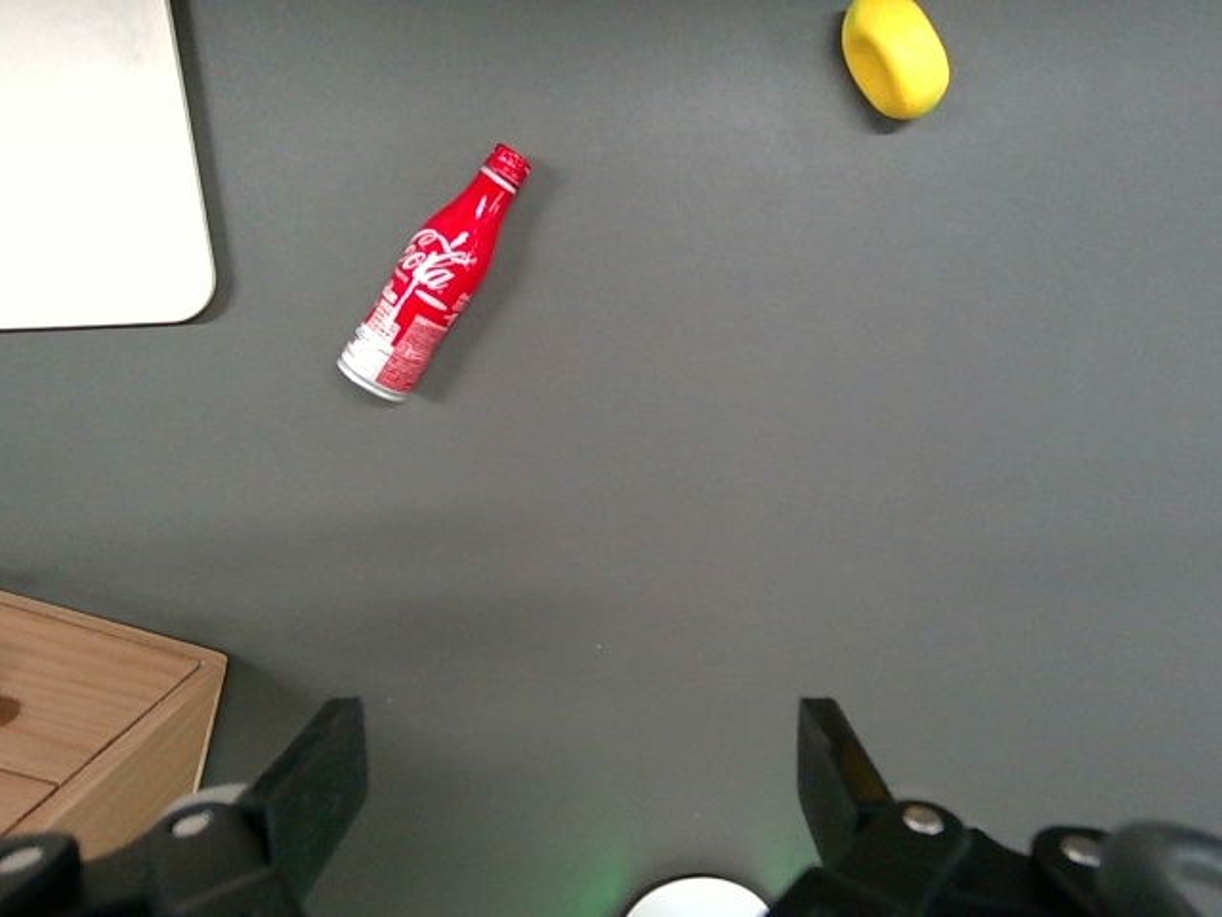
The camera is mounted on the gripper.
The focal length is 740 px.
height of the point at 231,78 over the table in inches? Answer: Its height is 0.0 inches.
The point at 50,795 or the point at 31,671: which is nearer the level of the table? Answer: The point at 31,671 is lower.
